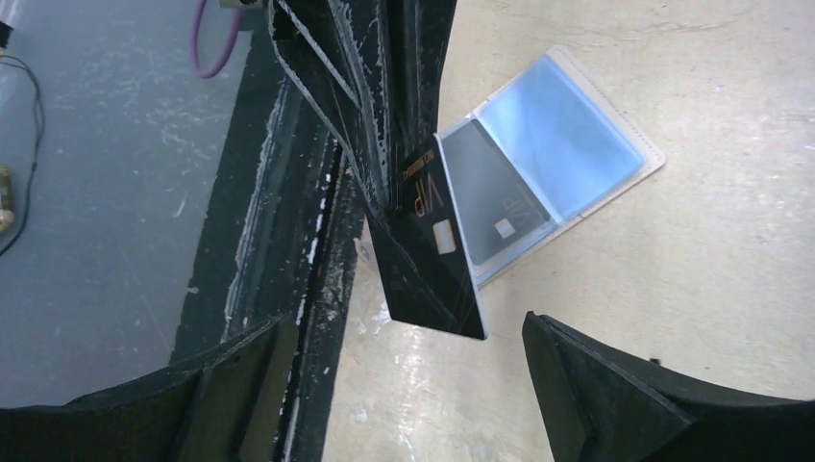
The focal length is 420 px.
(1) Looking at this frame, how far are the fingertips from the dark grey card near (492, 201)?
Solution: 131 millimeters
(2) Along the tool's pointing axis, how far past the tip is the small beige-edged folding card holder near (568, 126)?
Solution: 141 millimeters
(3) is it lined up with the small beige-edged folding card holder near (568, 126) within 50 millimeters or not
Solution: no
(4) I want to know the distance between the gripper fingertips and the black credit card near (428, 250).
Solution: 35 millimeters
